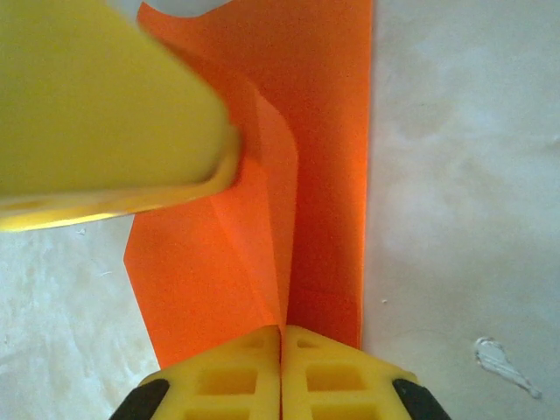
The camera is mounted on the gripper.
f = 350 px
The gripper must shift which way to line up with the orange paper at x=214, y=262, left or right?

left

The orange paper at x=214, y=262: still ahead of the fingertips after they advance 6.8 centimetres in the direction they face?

Nope

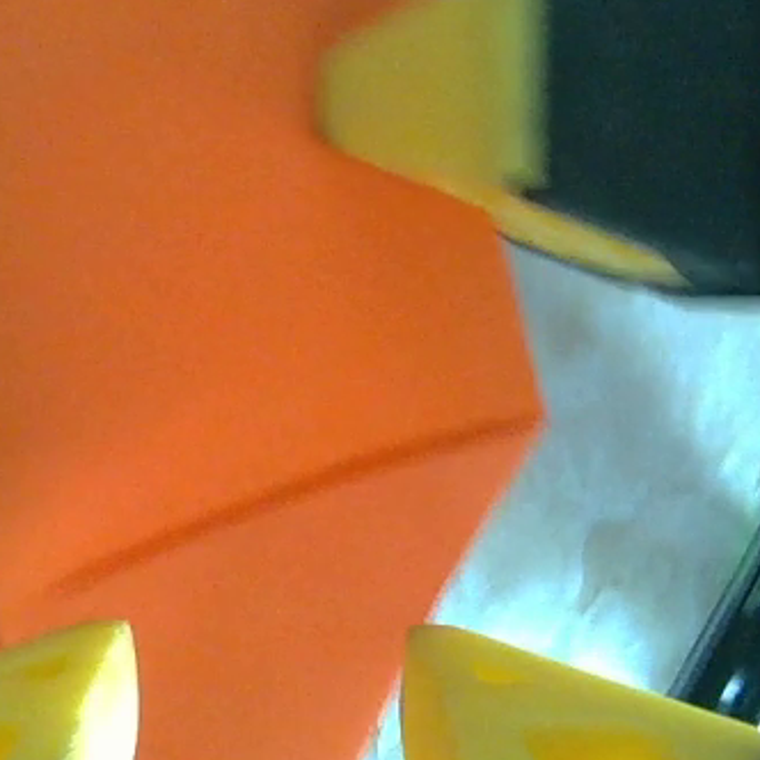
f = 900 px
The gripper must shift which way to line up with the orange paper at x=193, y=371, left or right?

left

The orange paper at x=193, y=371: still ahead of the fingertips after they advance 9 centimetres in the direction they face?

Nope

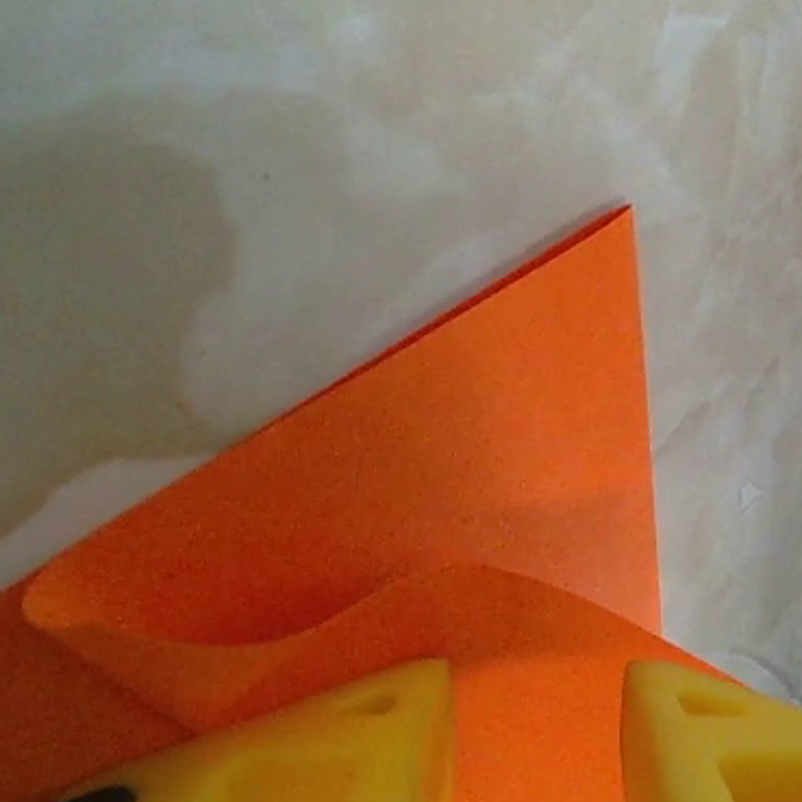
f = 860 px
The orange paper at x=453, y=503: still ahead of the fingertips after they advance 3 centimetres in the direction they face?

Nope

